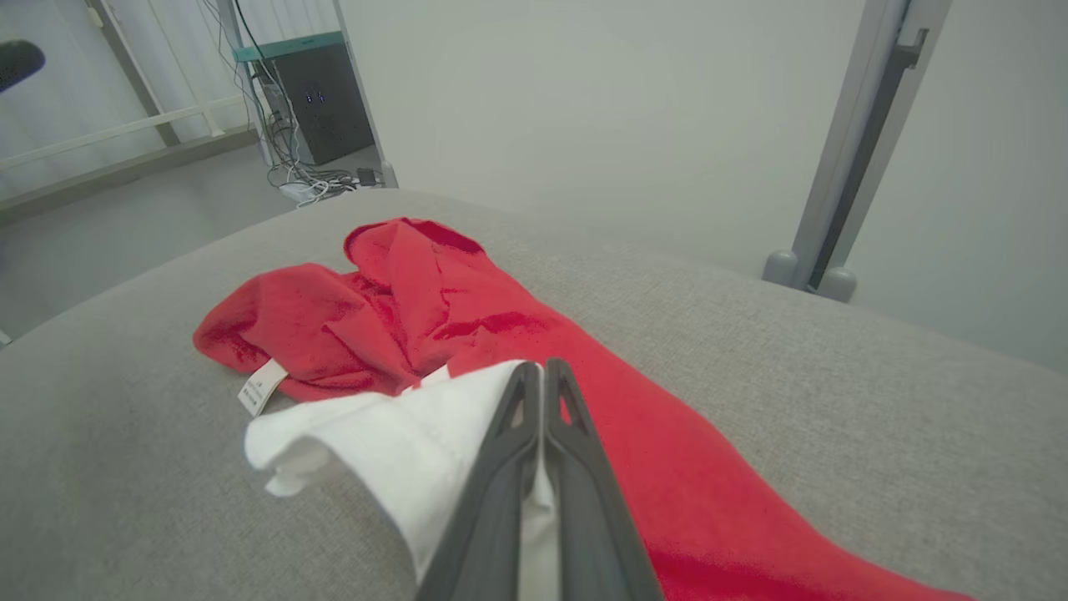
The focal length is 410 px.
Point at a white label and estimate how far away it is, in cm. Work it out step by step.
Position in the image: (269, 376)
Edges: (246, 408), (277, 363)
Size in the image = √((277 − 246)² + (408 − 363)²) = 55 px
Real size ≈ 3.1 cm
Distance = focal length × real size ÷ size in the image = 410 × 3.1 ÷ 55 = 23.1 cm
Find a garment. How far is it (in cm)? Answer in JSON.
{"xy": [365, 328], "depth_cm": 21.4}
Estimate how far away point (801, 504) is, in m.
0.164
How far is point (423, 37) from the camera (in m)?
0.787
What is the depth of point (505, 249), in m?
0.374
